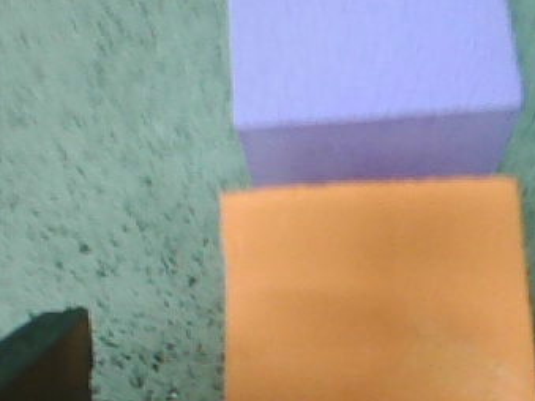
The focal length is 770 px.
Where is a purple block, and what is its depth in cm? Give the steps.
Location: (377, 71)
Opposite edges: (231, 33), (508, 18)
Apparent size = sqrt((508 - 231)**2 + (33 - 18)**2) = 277 px
Actual size ~ 6.0 cm
Depth = focal length * actual size / apparent size = 770 * 6.0 / 277 = 16.7 cm
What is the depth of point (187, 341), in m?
0.20
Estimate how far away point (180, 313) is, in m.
0.20
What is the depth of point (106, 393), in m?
0.20
